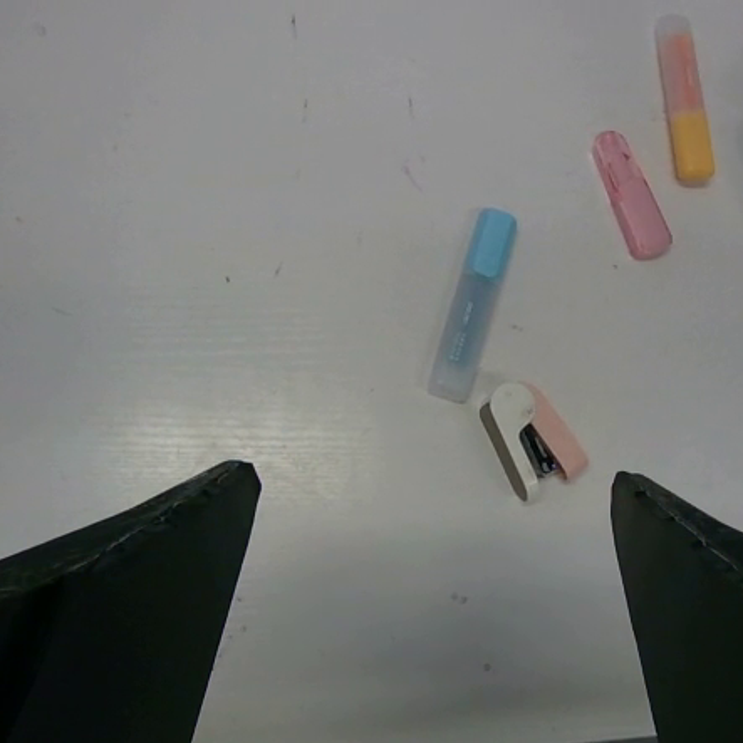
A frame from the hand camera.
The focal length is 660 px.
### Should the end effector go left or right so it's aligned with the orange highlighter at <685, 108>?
right

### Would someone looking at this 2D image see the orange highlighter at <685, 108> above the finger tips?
yes

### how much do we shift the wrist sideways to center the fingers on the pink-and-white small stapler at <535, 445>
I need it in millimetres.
right by 49 mm

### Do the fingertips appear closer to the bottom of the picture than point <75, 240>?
yes

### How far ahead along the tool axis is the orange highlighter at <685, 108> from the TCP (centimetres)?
around 33.6 cm

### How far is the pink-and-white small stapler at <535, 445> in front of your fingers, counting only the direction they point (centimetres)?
around 13.4 cm

